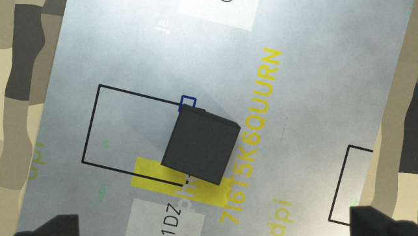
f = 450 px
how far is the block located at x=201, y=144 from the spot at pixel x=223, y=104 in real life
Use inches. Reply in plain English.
Straight-line distance, the spot at pixel x=223, y=104 to the block located at x=201, y=144: 2.0 inches.
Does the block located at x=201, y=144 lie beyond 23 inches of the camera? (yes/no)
No
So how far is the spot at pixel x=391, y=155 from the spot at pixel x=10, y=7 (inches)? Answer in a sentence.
The actual distance between the spot at pixel x=391, y=155 and the spot at pixel x=10, y=7 is close to 11.8 inches.
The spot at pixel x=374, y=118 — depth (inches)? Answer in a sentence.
In camera coordinates, the spot at pixel x=374, y=118 has a depth of 13.2 inches.
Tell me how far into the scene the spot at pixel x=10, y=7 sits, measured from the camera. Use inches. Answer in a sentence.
Measured from the camera, the spot at pixel x=10, y=7 is 12.9 inches away.
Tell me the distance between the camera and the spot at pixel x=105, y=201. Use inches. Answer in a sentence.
In camera coordinates, the spot at pixel x=105, y=201 has a depth of 13.3 inches.
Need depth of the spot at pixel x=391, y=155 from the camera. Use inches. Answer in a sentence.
In this image, the depth of the spot at pixel x=391, y=155 is roughly 13.4 inches.
